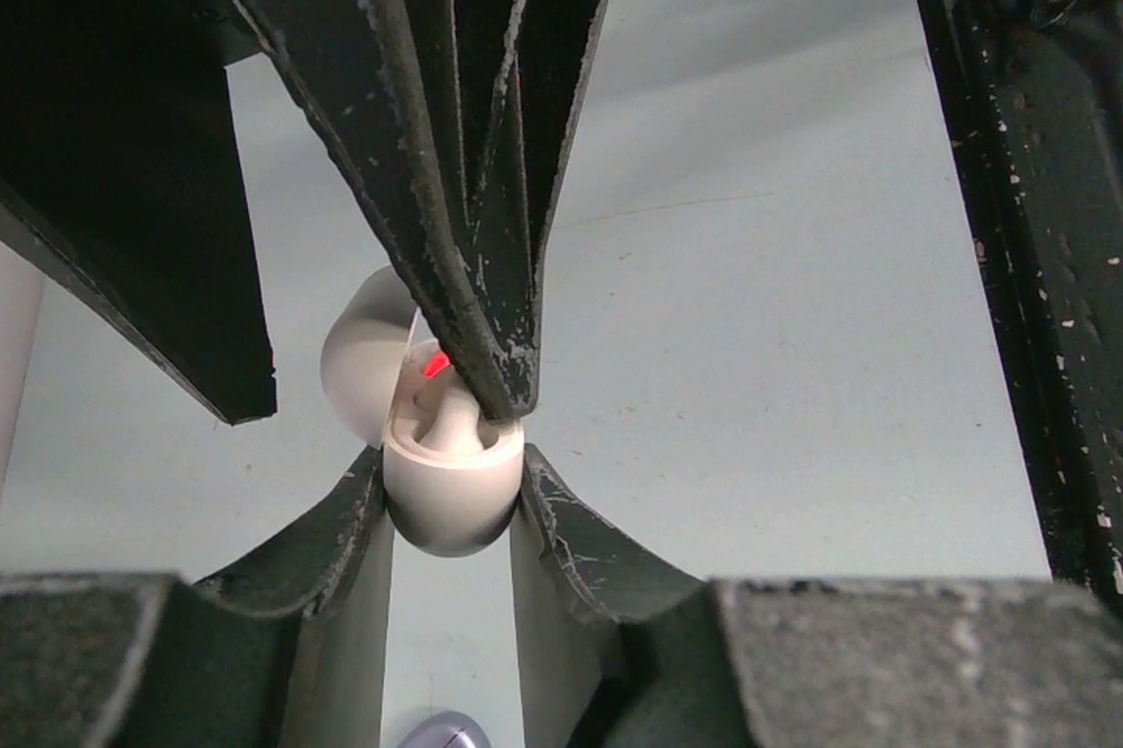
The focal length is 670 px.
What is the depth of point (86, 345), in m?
0.571
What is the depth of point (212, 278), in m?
0.138
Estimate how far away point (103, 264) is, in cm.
11.4
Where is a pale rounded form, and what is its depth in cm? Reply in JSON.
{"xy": [454, 452], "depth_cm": 10.8}
